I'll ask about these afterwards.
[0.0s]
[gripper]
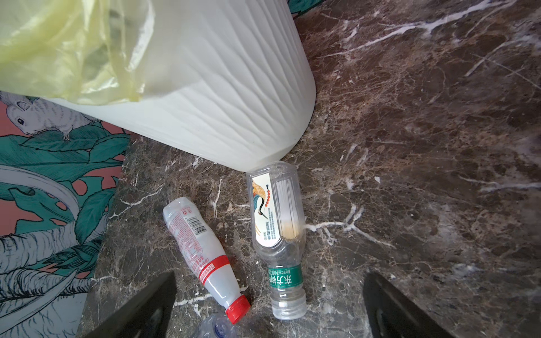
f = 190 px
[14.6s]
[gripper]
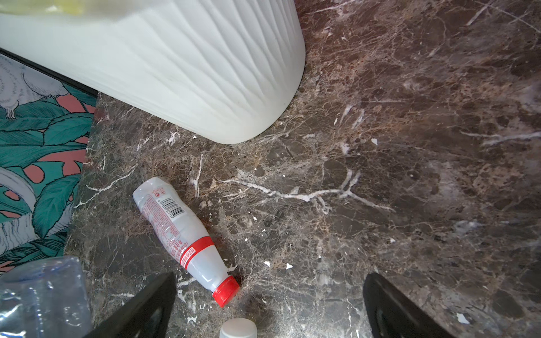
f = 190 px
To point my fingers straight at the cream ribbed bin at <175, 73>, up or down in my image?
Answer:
up
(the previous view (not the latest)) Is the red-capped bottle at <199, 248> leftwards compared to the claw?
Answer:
yes
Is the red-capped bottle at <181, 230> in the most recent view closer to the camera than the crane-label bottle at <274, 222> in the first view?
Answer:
no
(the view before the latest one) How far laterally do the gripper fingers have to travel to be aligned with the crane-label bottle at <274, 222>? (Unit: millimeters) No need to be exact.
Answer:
right: 7 mm
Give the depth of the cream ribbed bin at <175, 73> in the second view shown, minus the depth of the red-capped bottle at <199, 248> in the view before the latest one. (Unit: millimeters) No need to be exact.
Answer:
-122 mm
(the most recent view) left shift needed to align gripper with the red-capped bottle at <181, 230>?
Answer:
yes
